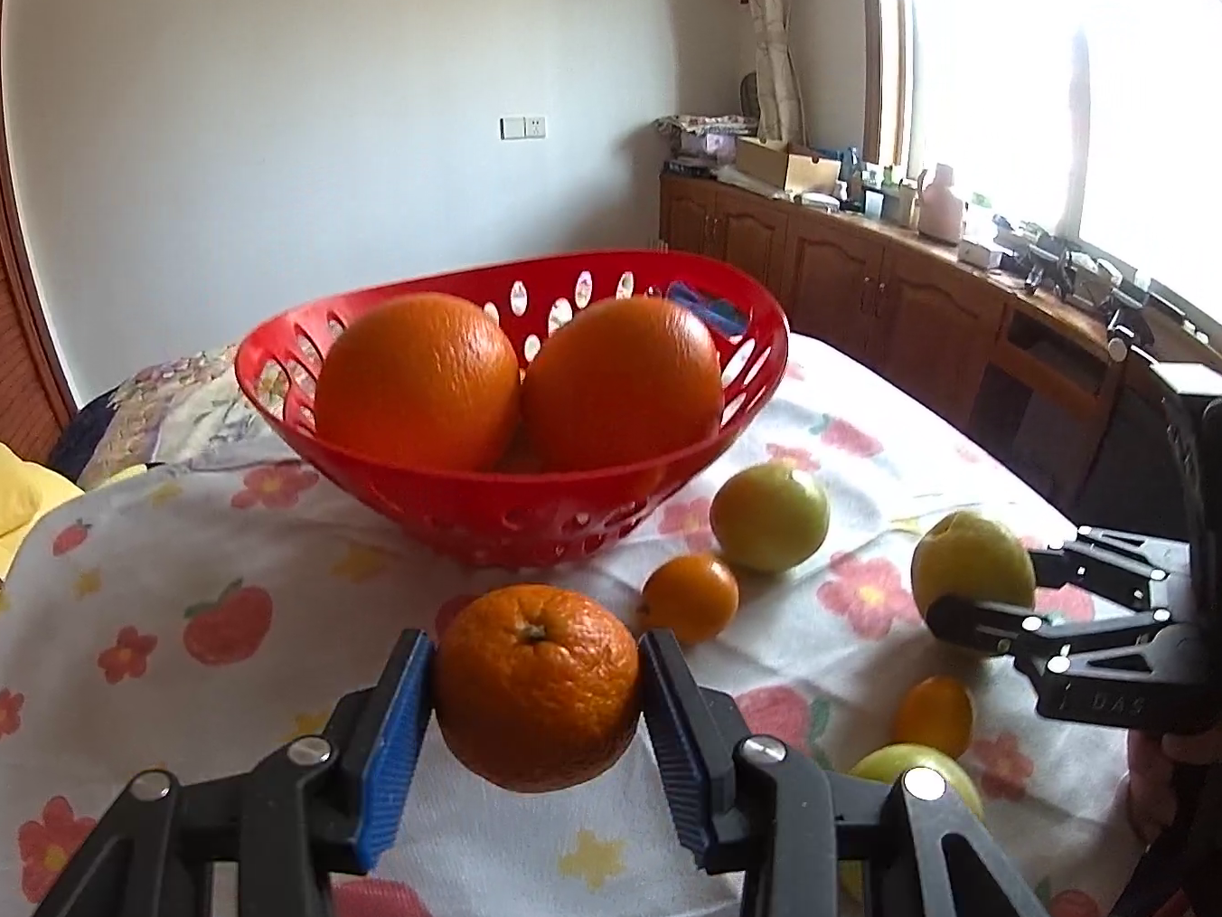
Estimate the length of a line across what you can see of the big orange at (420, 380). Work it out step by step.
Real size ≈ 7.4 cm
Edge pixels: (321, 370), (519, 390)
Apparent size = √((519 − 321)² + (390 − 370)²) = 199 px
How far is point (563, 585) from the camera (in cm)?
24.2
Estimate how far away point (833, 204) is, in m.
1.38
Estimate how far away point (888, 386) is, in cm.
38.8
